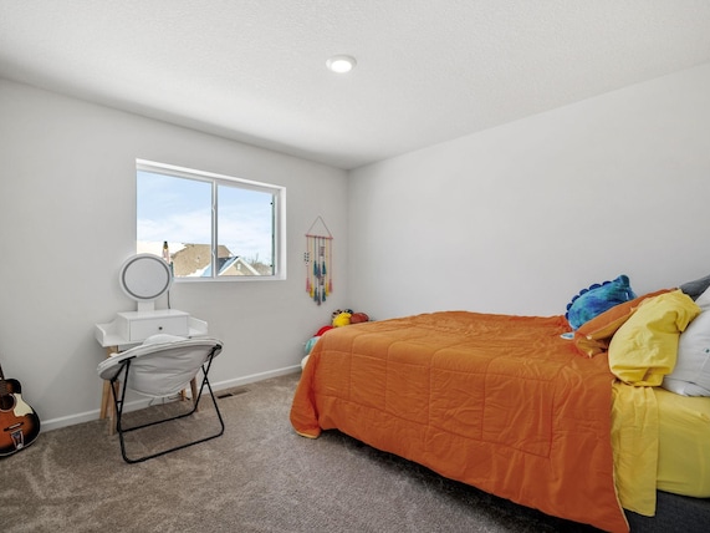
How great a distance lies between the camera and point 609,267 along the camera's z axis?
2958 mm

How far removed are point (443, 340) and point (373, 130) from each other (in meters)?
2.18

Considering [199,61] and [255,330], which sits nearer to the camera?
[199,61]

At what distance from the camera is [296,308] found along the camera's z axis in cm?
442

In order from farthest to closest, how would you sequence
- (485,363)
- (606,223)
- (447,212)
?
(447,212)
(606,223)
(485,363)

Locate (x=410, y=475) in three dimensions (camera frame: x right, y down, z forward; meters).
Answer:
(0.31, 1.16, 2.18)

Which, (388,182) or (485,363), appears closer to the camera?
(485,363)

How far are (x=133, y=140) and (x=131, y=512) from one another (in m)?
2.73

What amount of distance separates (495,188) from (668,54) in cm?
146

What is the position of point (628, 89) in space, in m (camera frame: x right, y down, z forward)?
(1.98, -1.29, 2.88)

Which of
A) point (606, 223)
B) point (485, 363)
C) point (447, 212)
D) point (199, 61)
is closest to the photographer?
point (485, 363)

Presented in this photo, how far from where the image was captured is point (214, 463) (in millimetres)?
2287

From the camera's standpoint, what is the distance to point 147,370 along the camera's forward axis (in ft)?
7.82

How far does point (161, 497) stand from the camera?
6.39 ft

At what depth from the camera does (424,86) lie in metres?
2.82

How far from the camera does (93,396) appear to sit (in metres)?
2.97

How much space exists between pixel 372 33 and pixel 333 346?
1.92m

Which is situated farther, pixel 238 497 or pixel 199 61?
pixel 199 61

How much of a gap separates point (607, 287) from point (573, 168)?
108 cm

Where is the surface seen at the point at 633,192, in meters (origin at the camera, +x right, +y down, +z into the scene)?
(2.01, -0.54, 2.86)

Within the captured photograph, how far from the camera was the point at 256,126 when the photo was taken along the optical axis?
139 inches

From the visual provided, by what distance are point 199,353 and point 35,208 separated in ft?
5.32

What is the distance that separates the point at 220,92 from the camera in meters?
2.86
